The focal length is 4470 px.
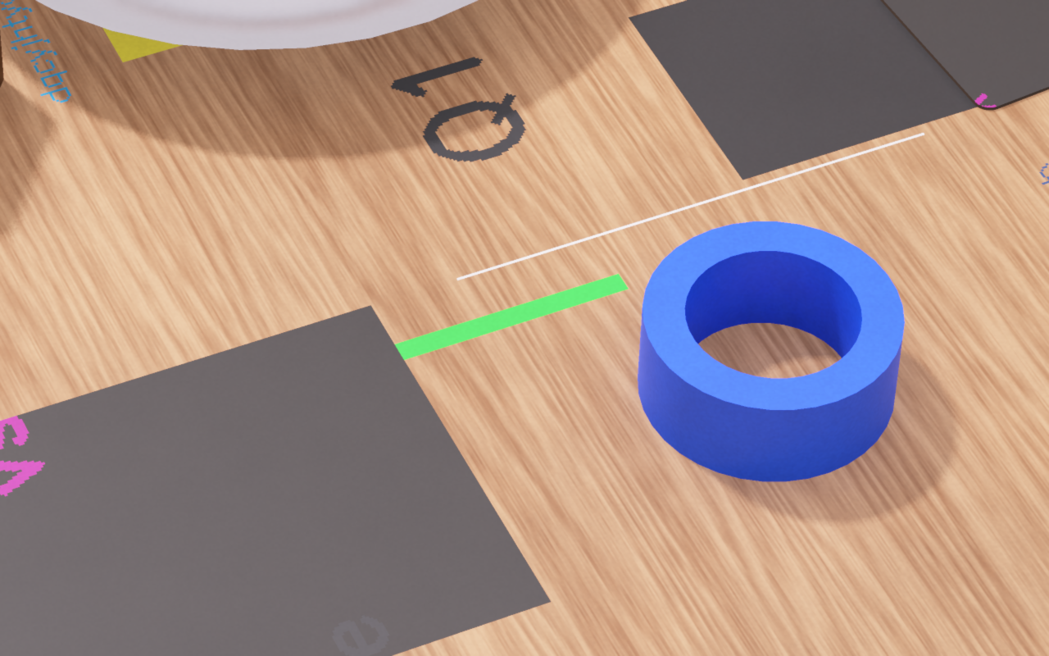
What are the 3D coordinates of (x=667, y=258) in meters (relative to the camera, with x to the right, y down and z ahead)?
(0.026, -0.013, 0.814)

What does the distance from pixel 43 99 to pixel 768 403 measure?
166mm

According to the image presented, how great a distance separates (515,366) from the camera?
0.821 m

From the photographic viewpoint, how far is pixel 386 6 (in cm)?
86.1

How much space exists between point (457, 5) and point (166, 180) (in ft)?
0.214

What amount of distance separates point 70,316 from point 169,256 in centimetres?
2.4

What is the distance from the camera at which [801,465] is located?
0.800m

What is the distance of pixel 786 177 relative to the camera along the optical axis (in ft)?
2.812

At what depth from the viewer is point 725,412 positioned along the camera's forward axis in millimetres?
792

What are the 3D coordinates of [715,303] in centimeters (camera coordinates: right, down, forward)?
(3.5, -0.4, 82.2)

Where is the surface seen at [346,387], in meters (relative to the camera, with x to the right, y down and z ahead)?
(-0.033, 0.011, 0.816)

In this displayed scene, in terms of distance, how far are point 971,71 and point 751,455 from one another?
0.387 feet

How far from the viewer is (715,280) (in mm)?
817

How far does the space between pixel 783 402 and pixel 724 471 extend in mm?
21

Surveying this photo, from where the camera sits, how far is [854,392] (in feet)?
2.600

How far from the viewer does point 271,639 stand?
77.4 cm

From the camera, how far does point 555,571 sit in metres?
0.787

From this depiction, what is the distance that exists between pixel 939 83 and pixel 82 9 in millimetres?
168
